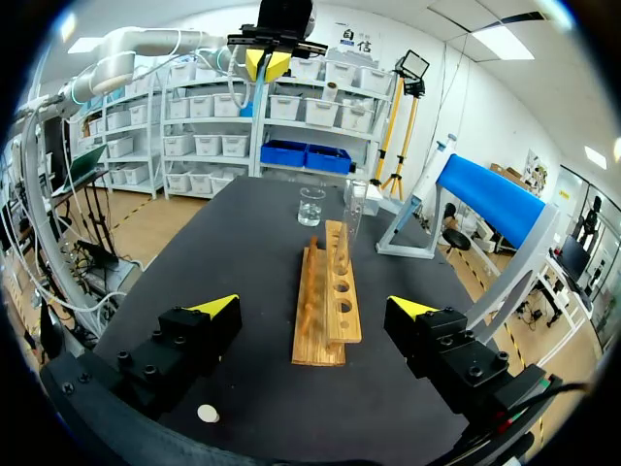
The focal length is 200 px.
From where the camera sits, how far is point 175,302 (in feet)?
0.84

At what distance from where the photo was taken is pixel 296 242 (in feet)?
1.50

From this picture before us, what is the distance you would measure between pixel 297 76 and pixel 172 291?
1957mm

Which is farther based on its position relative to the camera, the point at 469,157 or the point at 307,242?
the point at 469,157

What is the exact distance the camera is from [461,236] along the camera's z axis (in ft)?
5.07

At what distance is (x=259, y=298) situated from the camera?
0.31 metres

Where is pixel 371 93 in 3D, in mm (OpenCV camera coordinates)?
(506, -1202, 1503)

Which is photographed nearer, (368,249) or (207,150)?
(368,249)

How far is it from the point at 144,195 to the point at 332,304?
3.00 meters

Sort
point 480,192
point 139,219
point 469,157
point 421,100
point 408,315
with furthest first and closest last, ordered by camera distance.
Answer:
point 469,157 → point 421,100 → point 139,219 → point 480,192 → point 408,315

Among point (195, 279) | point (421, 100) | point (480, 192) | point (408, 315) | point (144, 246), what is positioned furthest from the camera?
point (421, 100)

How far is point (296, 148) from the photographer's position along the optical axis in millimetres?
2131

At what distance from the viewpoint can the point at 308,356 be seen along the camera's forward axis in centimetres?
22.0

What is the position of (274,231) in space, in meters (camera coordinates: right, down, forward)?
(-0.096, 0.009, 0.481)

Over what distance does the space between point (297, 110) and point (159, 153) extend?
1814 millimetres

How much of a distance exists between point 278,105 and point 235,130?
817 mm

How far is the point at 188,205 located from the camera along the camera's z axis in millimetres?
1975

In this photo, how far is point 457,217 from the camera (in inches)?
89.02

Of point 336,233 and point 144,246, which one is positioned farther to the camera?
point 144,246

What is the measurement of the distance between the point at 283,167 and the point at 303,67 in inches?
40.05

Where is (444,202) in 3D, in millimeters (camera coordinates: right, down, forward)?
(299, -58, 401)

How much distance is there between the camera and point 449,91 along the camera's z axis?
177.4 cm

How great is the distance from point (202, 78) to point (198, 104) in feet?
0.97
